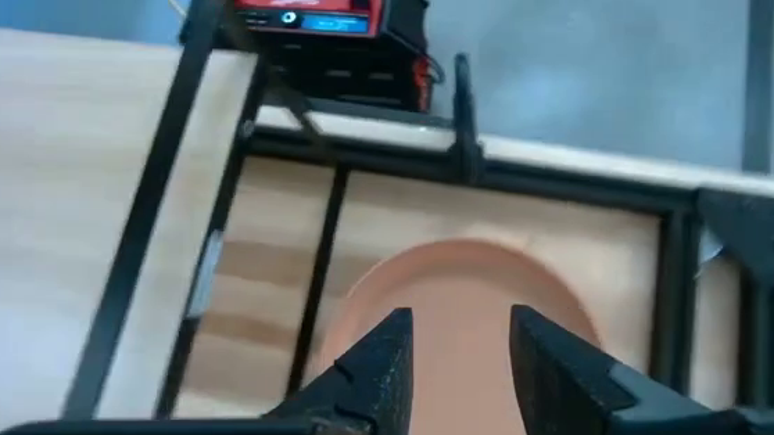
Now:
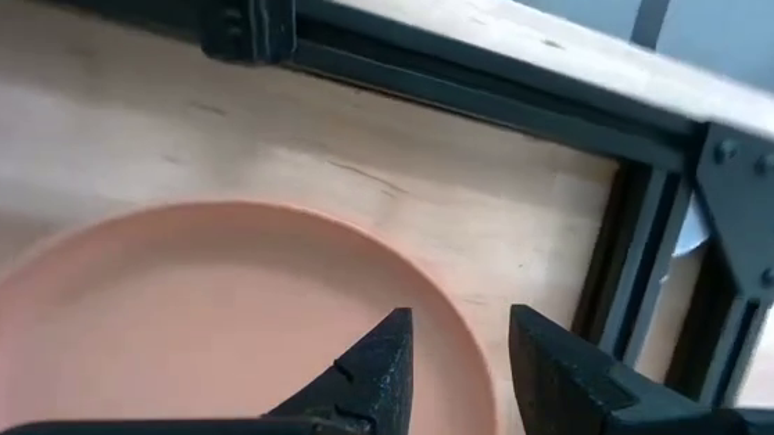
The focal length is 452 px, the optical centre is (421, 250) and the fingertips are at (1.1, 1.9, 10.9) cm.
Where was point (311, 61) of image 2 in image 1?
[492, 180]
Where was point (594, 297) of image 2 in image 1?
[657, 292]
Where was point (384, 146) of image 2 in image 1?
[530, 218]
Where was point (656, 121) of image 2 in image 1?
[667, 190]
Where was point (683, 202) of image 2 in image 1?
[697, 230]
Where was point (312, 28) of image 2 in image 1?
[491, 169]
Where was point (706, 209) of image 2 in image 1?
[714, 232]
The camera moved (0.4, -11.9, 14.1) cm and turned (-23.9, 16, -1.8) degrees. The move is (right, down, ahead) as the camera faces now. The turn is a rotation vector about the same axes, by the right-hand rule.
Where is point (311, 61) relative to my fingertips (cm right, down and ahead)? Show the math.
Same point in image 1: (492, 180)
Lens distortion: small
With the camera's turn undone = (492, 180) rotated by (23.9, -16, 1.8) degrees = (370, -40)
Parallax in y = -40 - 61 = -101 px
Pixels from centre = -40 - 250 = -290 px
Depth = (focal length * move down - pixels from centre * move ahead) / parallax = (452 * (-11.9) - (-290) * 14.1) / (-101) = (-5378.8 - (-4089)) / (-101) = -1289.8 / (-101) = 12.8 cm
Right of the camera = (x - centre x) * depth / focal length = (311 - 421) * 12.8 / 452 = -3.1 cm
Down from the camera = (y - centre y) * depth / focal length = (61 - 250) * 12.8 / 452 = -5.4 cm
From the fingertips = (right, down, depth) - fingertips = (-3.1, -5.4, 12.8) - (1.1, 1.9, 10.9) = (-4.2, -7.3, 1.9) cm
Between the fingers? no
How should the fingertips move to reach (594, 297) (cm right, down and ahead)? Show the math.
Same point in image 1: (657, 292)
Lens distortion: small
With the camera's turn undone = (657, 292) rotated by (23.9, -16, 1.8) degrees = (521, 107)
Parallax in y = 107 - 297 = -190 px
Pixels from centre = 107 - 250 = -143 px
Depth = (focal length * move down - pixels from centre * move ahead) / parallax = (452 * (-11.9) - (-143) * 14.1) / (-190) = (-5378.8 - (-2016.3)) / (-190) = -3362.5 / (-190) = 17.7 cm
Right of the camera = (x - centre x) * depth / focal length = (594 - 421) * 17.7 / 452 = 6.8 cm
Down from the camera = (y - centre y) * depth / focal length = (297 - 250) * 17.7 / 452 = 1.8 cm
From the fingertips = (right, down, depth) - fingertips = (6.8, 1.8, 17.7) - (1.1, 1.9, 10.9) = (5.7, -0.1, 6.8) cm
Between the fingers? no
